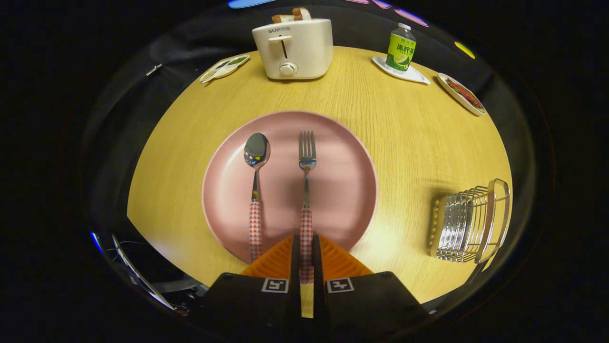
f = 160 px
[request] What's the depth of the surface at (x=203, y=116) in this frame? Use a full sentence.
[reply] Looking through the camera, the surface at (x=203, y=116) is about 26.0 centimetres away.
[request] Estimate the distance from the camera to the spoon @ (x=256, y=190). Use a full sentence.
[reply] Looking through the camera, the spoon @ (x=256, y=190) is about 17.7 centimetres away.
[request] I'm wondering how far the pink plate @ (x=333, y=200) is from the spoon @ (x=256, y=190). Use a full sentence.
[reply] A string stretched from the spoon @ (x=256, y=190) to the pink plate @ (x=333, y=200) would measure 9.1 centimetres.
[request] At what distance from the camera does the surface at (x=266, y=258) appear? Use a full sentence.
[reply] From the lens, the surface at (x=266, y=258) is about 9.7 centimetres away.
[request] Can you tell me whether the pink plate @ (x=333, y=200) or the surface at (x=371, y=89) is closer to the camera? Use a full sentence.
[reply] Of the surface at (x=371, y=89) and the pink plate @ (x=333, y=200), the one nearer the lens is the pink plate @ (x=333, y=200).
